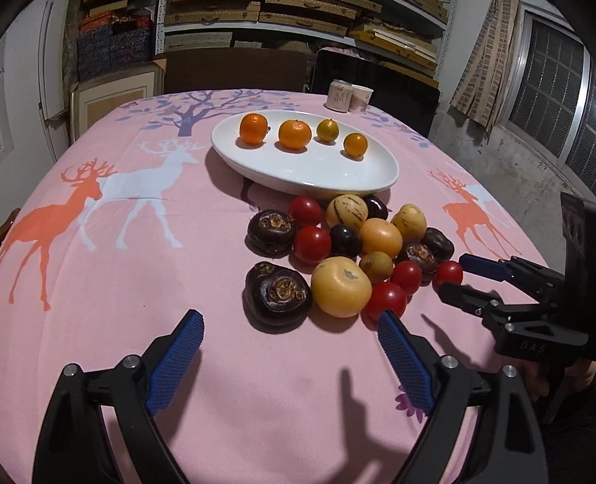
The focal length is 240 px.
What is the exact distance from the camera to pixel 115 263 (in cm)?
15.3

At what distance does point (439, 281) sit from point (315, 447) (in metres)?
0.175

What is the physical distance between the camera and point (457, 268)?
0.192 metres

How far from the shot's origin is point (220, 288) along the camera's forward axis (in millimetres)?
164

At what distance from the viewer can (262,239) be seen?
7.43 inches

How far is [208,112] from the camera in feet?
1.410

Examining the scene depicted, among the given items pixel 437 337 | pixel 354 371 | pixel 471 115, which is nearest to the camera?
pixel 354 371

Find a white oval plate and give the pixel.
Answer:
(254, 164)

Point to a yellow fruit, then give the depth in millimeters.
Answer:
(340,286), 150 millimeters

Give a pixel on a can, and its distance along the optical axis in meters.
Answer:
[338,94], 0.564 meters

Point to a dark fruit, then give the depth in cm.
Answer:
(277, 294), 14.8 cm

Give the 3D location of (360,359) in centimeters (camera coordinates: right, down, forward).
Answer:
(4.3, 7.8, 14.4)

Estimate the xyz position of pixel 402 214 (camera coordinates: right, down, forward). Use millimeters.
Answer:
(104, -28, 222)

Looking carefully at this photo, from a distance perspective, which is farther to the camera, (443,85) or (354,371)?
(443,85)

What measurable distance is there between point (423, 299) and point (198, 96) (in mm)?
695

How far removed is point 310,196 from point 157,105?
518mm

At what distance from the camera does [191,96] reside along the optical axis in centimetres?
53.3

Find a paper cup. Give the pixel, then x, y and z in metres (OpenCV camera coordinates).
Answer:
(361, 98), at (0.185, -0.416, 0.586)

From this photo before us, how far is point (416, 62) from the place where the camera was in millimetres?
1204

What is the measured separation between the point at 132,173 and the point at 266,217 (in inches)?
7.65

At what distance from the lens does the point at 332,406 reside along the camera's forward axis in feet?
0.386

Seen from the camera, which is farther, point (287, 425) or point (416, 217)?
point (416, 217)

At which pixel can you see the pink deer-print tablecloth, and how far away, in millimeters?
(137,304), 137 millimeters
